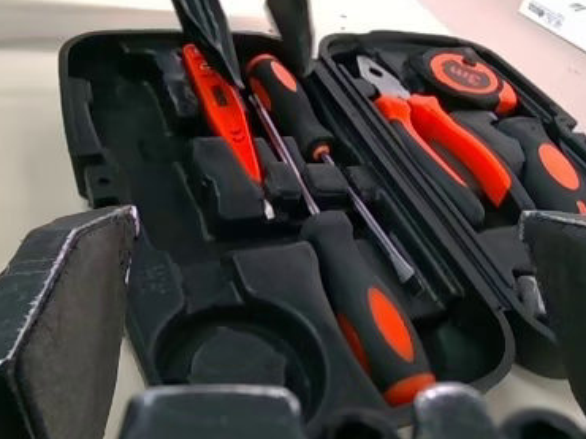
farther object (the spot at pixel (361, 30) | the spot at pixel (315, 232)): the spot at pixel (361, 30)
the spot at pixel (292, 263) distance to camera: 24.7 centimeters
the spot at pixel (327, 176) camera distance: 29.1 centimeters
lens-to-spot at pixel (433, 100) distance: 34.8 centimeters
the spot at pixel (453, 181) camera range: 29.5 centimeters
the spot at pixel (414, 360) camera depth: 22.5 centimeters
